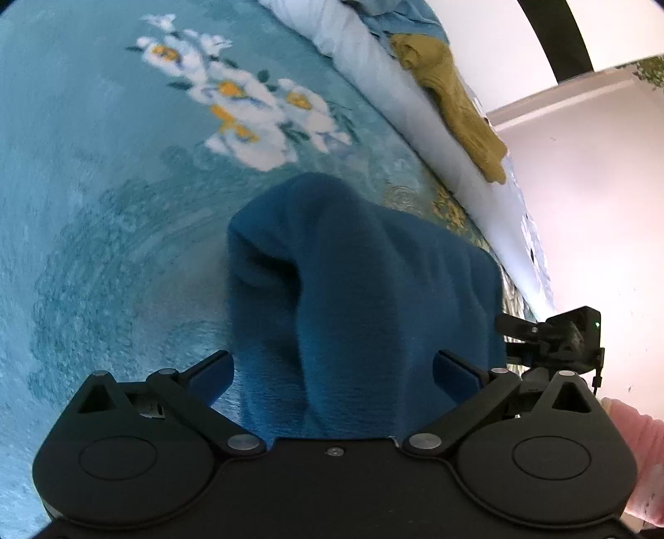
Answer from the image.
| the mustard cloth at (457, 107) farther than the surface at (118, 292) by | 0.309 m |
| the surface at (554, 101) camera range | 2.303 m |
| far object the teal floral blanket at (104, 186) vs the surface at (115, 430) | the teal floral blanket at (104, 186) |
| the mustard cloth at (457, 107) ↔ the surface at (220, 196) distance | 0.434 m |
| the surface at (187, 55) distance from lens | 0.177 m |
| 3D dist the surface at (554, 101) to the teal floral blanket at (104, 186) | 3.759 m |
| depth to the surface at (220, 196) | 0.179 m |
| Euclidean distance the surface at (554, 129) to the surface at (324, 28) | 3.202 m |
